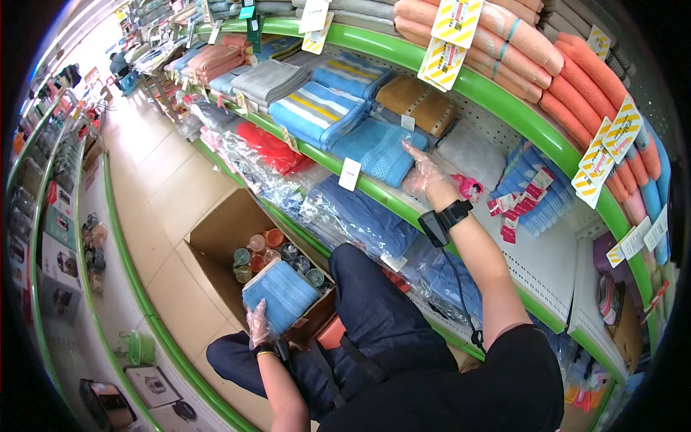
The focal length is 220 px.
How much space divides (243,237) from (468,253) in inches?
35.83

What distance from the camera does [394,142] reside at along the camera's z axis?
0.49m

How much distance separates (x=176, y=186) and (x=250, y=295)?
1312 millimetres

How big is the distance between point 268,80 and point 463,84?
515 mm

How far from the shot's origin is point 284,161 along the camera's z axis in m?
0.78

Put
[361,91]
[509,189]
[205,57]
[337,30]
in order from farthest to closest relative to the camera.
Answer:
[205,57] > [361,91] > [509,189] > [337,30]

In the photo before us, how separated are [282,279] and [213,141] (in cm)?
108.4

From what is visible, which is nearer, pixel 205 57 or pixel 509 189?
pixel 509 189

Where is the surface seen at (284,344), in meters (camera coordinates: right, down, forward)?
(-0.164, 0.351, 0.498)

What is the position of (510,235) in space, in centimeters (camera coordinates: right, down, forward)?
(40.7, 6.0, 44.1)

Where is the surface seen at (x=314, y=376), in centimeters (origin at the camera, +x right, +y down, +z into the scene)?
(-7.6, 39.4, 42.4)

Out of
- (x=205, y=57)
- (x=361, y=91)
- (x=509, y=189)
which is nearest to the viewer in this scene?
(x=509, y=189)

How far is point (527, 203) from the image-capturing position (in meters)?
0.40

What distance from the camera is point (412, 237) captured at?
2.212 feet

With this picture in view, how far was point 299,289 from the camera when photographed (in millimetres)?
610

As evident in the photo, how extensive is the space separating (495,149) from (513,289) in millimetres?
385

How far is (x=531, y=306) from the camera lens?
1.233 ft

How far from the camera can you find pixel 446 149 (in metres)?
0.50

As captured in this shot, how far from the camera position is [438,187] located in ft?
1.26

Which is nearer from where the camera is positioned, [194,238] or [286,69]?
[286,69]

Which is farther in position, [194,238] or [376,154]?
[194,238]

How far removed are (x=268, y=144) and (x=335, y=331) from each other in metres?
0.70

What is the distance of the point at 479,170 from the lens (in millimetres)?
479
